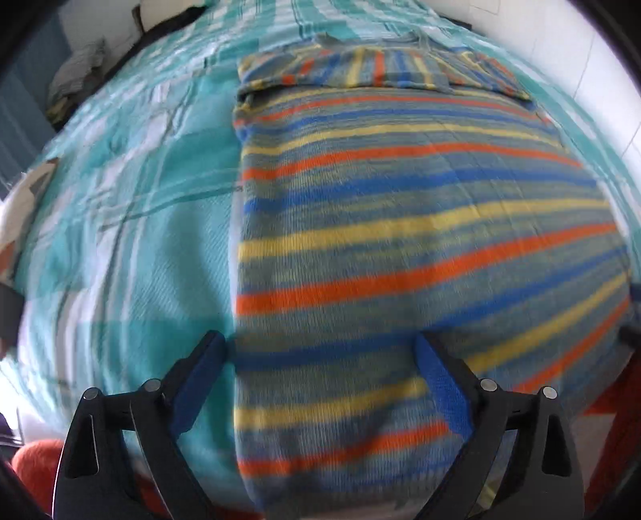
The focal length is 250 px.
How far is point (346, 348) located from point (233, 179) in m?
0.121

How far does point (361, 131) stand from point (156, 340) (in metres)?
0.181

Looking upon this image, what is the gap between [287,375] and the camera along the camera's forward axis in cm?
9.6

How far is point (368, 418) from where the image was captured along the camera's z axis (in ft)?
0.289

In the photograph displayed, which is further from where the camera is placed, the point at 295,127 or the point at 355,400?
the point at 295,127

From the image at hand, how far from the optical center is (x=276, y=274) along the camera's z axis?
113mm

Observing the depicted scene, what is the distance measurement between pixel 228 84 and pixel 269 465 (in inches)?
13.39

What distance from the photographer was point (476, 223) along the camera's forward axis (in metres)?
0.115

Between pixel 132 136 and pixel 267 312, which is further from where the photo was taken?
pixel 132 136

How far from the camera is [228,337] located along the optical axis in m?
0.105

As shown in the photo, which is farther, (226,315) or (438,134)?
(438,134)

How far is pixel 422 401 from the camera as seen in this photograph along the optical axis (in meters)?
0.088

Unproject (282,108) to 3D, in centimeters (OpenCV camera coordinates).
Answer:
(-2.8, -13.2, 17.5)

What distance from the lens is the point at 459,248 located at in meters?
0.110

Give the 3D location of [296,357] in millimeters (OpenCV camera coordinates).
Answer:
(-8, 38, 99)

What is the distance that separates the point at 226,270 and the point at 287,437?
0.084 meters

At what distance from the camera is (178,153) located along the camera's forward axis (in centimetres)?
16.8

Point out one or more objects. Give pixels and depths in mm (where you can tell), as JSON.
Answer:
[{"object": "white wall", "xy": [593, 80]}, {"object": "striped knit sweater", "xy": [401, 240], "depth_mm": 115}]
